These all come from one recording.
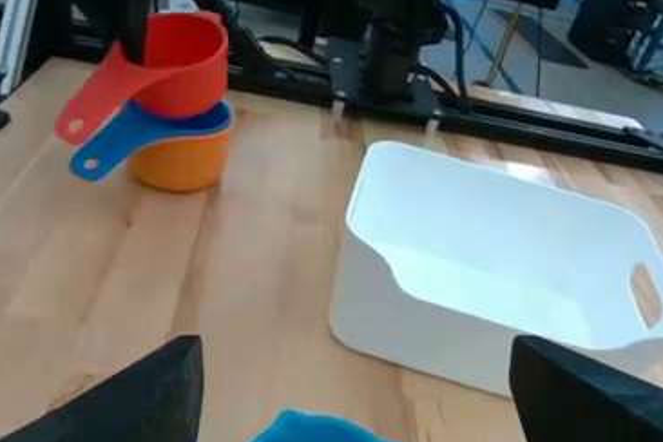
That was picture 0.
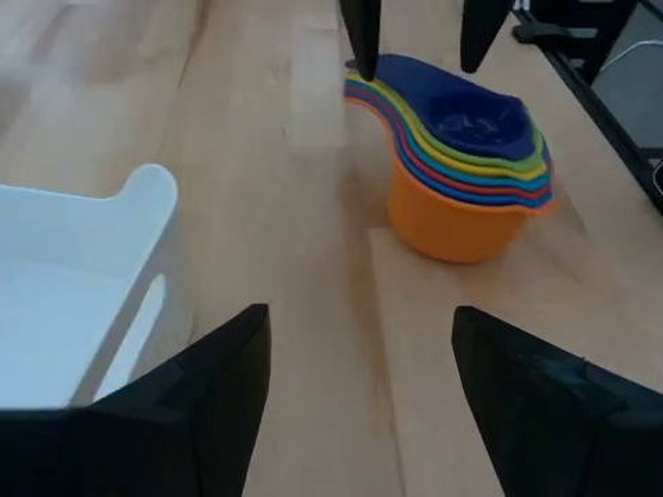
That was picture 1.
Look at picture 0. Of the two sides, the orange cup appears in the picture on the left.
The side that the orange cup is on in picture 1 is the right.
